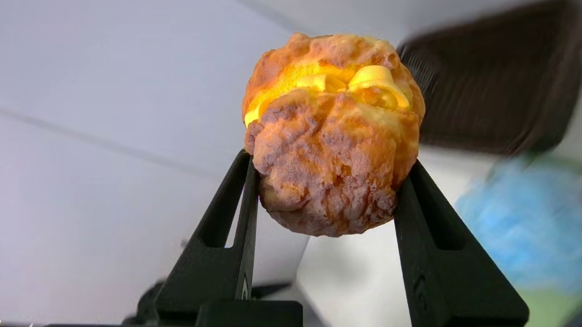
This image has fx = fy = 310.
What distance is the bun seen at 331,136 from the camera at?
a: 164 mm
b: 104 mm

b

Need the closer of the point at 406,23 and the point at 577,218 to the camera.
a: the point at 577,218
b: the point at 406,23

a

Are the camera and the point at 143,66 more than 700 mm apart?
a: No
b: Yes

a

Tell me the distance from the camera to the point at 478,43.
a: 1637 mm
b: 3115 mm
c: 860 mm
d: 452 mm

d

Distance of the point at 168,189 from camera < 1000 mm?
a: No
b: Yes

b

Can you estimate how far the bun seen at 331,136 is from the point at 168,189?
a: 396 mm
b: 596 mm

b

